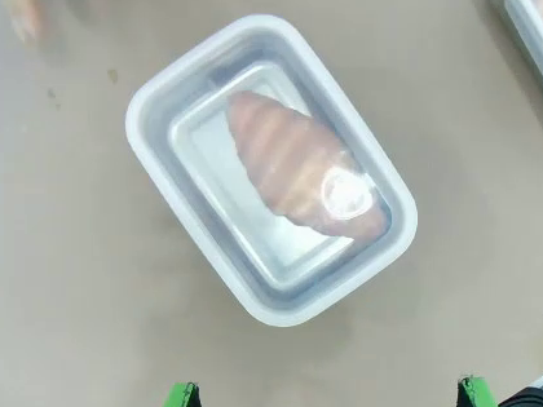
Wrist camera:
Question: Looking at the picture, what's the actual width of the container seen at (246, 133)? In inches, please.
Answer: I'd put it at 5.5 in.

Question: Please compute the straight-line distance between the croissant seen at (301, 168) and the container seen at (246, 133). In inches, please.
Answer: Somewhere around 2.0 in.

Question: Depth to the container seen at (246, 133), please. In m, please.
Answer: Somewhere near 0.349 m.

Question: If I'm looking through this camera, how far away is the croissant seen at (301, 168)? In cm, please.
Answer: Depth: 34.8 cm.

